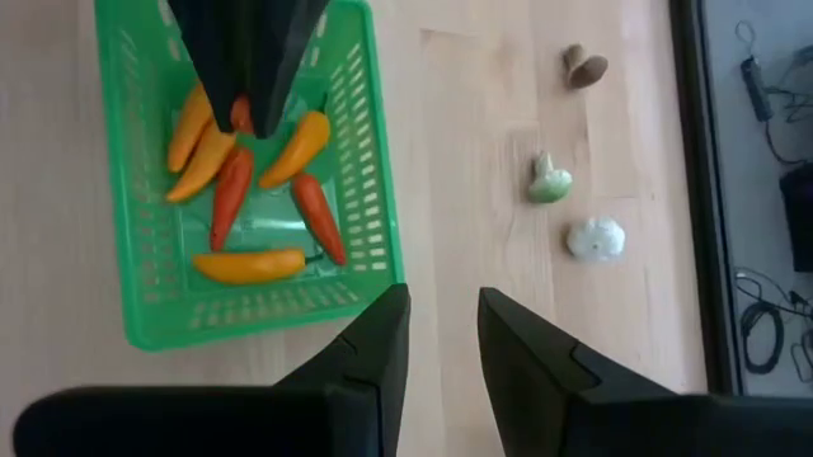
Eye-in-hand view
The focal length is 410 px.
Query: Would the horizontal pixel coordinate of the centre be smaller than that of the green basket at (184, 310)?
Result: no
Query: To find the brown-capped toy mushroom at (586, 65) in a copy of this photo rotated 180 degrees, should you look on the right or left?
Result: left
